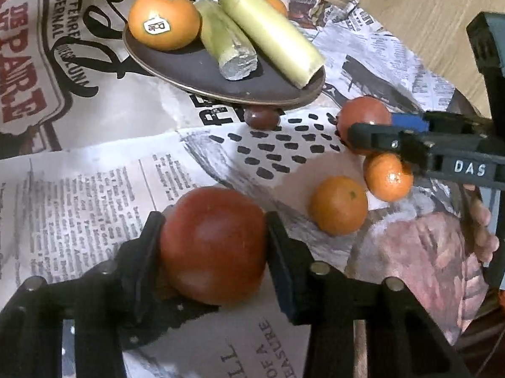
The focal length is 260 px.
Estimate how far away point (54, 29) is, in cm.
20.5
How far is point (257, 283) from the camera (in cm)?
9.1
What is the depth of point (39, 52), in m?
0.200
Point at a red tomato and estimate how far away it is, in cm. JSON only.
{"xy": [213, 245], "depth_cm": 8.7}
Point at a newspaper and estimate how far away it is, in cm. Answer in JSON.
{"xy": [46, 218], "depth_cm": 11.2}
